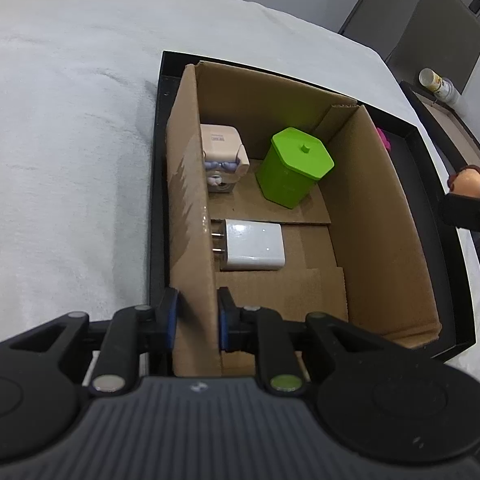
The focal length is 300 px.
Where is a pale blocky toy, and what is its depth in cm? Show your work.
Location: (224, 162)
Opposite edges: (221, 125), (230, 188)
Span in the image = √((230 - 221)² + (188 - 125)²) = 64 px
Real span ≈ 5.1 cm
Depth = focal length × real span / span in the image = 300 × 5.1 / 64 = 23.9 cm
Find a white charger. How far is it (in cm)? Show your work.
Location: (253, 246)
Opposite edges: (248, 221), (249, 271)
Span in the image = √((249 - 248)² + (271 - 221)²) = 50 px
Real span ≈ 3.7 cm
Depth = focal length × real span / span in the image = 300 × 3.7 / 50 = 22.2 cm
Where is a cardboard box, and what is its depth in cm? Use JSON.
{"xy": [385, 215], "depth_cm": 19.8}
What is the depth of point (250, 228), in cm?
22.4
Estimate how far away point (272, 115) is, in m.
0.231
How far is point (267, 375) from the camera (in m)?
0.062
